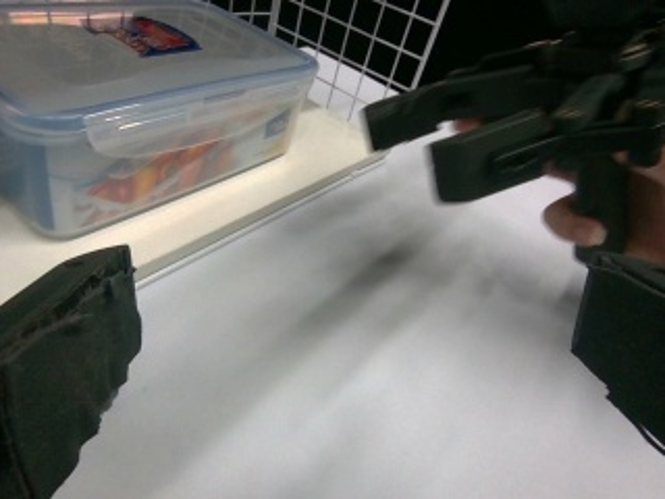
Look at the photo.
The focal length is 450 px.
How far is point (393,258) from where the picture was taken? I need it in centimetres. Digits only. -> 29.7
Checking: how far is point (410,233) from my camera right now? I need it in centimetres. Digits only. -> 32.5
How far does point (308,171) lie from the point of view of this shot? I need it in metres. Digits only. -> 0.325
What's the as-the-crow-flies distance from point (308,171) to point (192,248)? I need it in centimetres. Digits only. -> 11.6
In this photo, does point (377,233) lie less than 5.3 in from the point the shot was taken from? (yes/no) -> no
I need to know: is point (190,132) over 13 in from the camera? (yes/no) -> no
